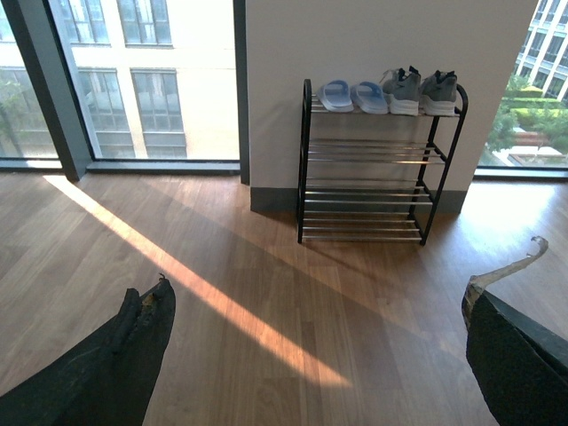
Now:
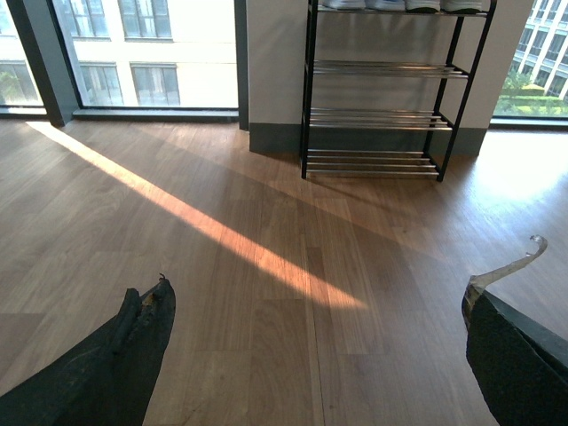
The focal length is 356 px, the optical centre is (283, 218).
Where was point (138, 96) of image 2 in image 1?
[139, 101]
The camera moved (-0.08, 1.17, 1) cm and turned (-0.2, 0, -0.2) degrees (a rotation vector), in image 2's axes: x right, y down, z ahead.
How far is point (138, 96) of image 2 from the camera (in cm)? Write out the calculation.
In image 1: (139, 101)
Lens distortion: small
Without the rotation = (139, 101) rotated by (0.2, 0, 0.2) degrees = (139, 99)
Disparity in y = 99 - 96 = 3 px, too small to triangulate
Depth by eye: about 164.3 cm
